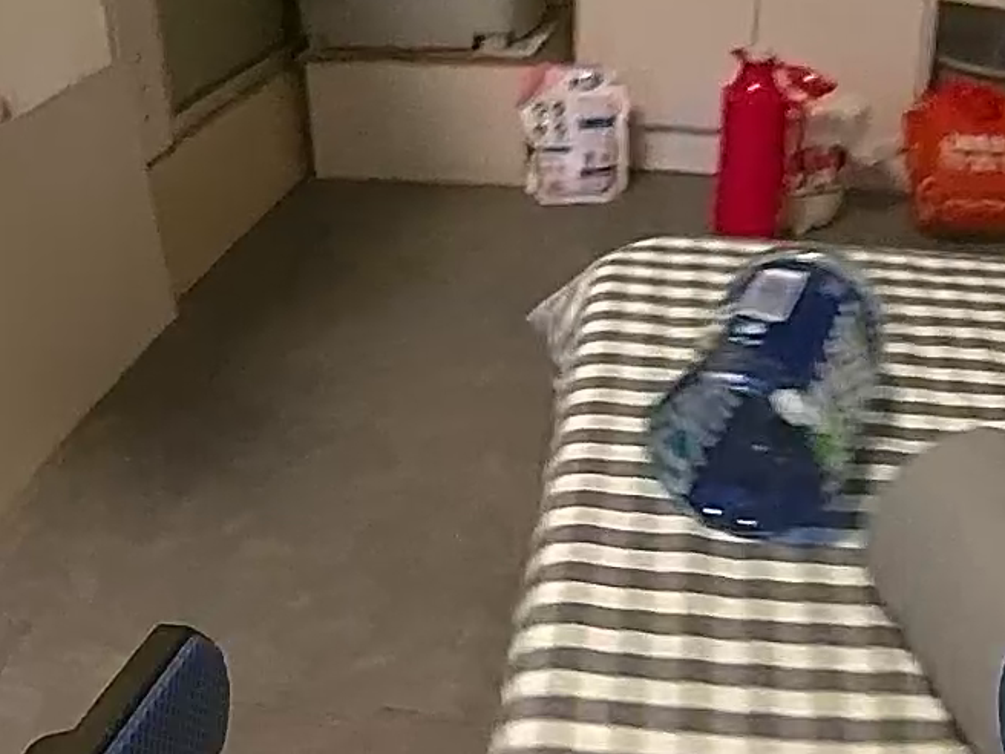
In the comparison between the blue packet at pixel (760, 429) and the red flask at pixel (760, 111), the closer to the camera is the blue packet.
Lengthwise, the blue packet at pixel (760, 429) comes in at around 4 inches.
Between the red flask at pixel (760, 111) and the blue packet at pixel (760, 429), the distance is 50 inches.
